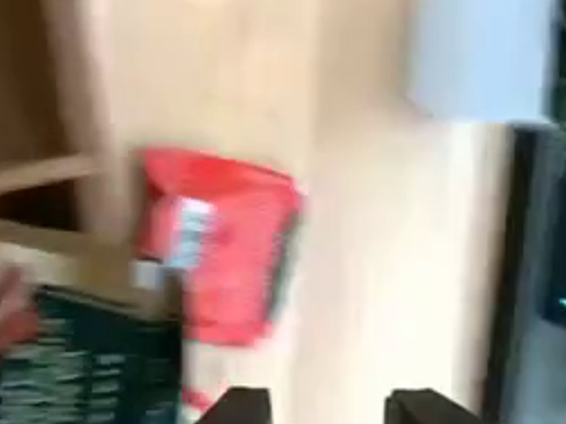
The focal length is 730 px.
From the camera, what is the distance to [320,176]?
0.969ft

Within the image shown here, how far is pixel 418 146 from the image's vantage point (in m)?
0.344

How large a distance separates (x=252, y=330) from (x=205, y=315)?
0.098 feet

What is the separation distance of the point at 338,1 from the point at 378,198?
0.284 feet

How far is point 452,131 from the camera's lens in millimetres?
364

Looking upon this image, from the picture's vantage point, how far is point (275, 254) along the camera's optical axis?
0.895 feet

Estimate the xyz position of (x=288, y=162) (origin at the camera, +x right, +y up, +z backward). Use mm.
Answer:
(2, 18, -281)

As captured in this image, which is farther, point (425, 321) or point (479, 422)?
point (425, 321)

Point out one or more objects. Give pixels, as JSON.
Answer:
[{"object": "green-and-white tea sachet", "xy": [21, 400]}]

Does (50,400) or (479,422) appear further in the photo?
(50,400)

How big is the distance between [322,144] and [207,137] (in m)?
0.060

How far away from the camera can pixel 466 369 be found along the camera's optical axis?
0.408m

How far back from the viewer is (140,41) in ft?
0.742

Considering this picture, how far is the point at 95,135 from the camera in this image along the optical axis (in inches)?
8.55

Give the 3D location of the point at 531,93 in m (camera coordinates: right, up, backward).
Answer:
(0.091, 0.043, -0.276)

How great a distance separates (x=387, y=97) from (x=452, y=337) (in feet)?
0.481

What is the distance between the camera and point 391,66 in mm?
320

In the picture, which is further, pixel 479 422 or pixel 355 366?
pixel 355 366
